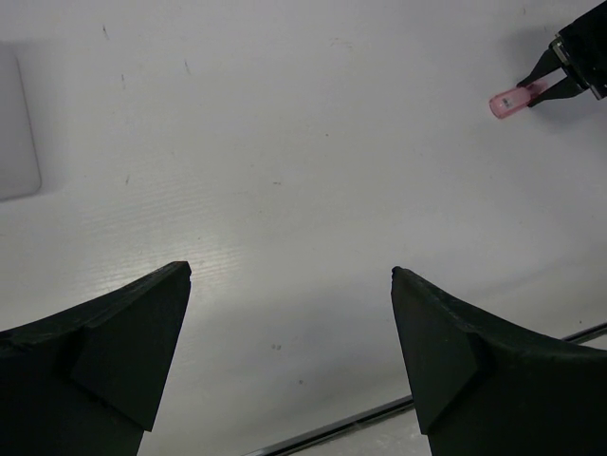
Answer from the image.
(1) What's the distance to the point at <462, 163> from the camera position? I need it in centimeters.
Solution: 42.4 cm.
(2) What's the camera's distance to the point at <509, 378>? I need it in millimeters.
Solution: 65 mm.
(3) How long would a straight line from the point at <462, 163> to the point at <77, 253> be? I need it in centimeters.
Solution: 40.8 cm.
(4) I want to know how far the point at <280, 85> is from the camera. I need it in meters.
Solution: 0.398 m.
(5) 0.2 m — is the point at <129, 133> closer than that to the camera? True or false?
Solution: False.
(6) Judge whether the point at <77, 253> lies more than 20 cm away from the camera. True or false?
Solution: True.
